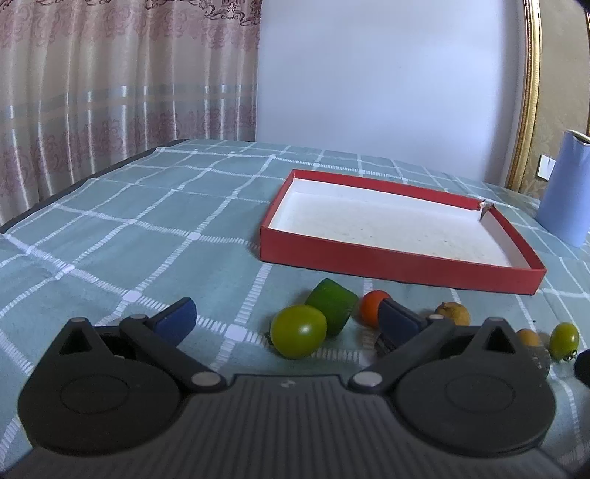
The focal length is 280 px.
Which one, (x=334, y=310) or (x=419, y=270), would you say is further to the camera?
(x=419, y=270)

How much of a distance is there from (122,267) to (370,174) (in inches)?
17.90

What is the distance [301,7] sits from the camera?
93.8cm

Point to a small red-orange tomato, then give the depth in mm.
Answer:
(371, 308), 186 mm

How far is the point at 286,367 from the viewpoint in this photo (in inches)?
6.15

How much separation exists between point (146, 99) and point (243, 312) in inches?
37.99

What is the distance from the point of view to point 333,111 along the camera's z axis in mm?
1128

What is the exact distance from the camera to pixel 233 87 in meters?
1.172

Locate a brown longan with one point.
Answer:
(453,314)

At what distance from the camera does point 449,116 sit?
3.015 feet

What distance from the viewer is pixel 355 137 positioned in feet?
3.734

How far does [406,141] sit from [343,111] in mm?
307

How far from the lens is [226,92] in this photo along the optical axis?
1.144m

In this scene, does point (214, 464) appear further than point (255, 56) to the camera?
No

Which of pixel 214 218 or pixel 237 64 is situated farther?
pixel 237 64

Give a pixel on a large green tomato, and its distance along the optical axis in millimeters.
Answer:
(299, 331), 153 millimeters

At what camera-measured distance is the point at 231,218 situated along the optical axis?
0.318 metres

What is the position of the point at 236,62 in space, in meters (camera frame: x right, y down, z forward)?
(-0.277, -0.851, 1.109)

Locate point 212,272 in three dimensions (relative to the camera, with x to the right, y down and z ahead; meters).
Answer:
(-0.071, 0.029, 0.229)

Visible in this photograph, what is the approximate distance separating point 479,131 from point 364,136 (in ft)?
1.688

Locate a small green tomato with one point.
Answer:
[564, 340]

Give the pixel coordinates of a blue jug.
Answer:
(567, 192)

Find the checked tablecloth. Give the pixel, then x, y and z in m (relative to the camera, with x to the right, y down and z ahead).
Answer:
(155,236), at (-0.149, -0.003, 0.269)
